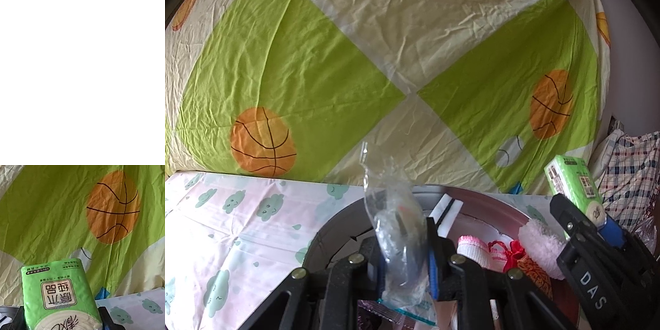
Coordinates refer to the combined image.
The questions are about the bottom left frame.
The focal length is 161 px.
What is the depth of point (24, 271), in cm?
12.1
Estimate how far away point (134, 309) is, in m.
0.334
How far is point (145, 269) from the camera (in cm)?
38.5
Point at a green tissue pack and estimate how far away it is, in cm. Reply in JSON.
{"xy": [60, 306], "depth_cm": 10.1}
